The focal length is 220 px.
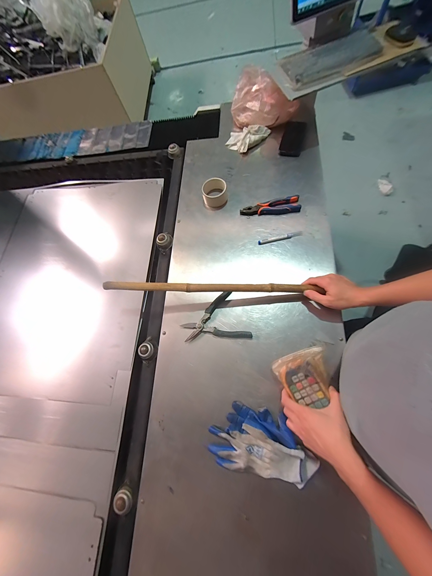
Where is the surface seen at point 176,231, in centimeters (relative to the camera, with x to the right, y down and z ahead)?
(-13.6, -19.6, 76.7)

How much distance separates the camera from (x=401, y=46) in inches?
25.92

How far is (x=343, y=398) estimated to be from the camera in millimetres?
455

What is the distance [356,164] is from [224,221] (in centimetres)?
151.8

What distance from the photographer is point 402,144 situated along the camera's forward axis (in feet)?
5.407

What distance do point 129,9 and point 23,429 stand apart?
8.924ft

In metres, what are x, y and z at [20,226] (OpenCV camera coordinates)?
(-0.715, -0.225, 0.812)

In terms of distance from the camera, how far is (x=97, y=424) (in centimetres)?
58.7

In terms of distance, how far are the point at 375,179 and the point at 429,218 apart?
17.09 inches

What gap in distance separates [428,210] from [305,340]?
1.613 m

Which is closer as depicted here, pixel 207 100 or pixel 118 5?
pixel 118 5

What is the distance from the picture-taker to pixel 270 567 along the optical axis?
0.465 m

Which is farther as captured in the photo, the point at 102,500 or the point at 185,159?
the point at 185,159

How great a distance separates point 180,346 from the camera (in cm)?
63.1

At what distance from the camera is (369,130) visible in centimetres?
171.0

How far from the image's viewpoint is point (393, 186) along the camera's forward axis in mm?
1575

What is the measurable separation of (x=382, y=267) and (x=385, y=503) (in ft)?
4.610

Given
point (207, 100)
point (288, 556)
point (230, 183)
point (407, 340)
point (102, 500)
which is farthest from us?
point (207, 100)

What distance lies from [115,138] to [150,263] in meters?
0.622

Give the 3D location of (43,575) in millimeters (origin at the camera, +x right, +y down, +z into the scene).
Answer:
(-393, 657, 508)

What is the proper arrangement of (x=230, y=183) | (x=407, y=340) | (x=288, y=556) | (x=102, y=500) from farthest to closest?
(x=230, y=183) → (x=102, y=500) → (x=288, y=556) → (x=407, y=340)

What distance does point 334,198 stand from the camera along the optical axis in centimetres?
157.3

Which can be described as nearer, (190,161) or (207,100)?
(190,161)
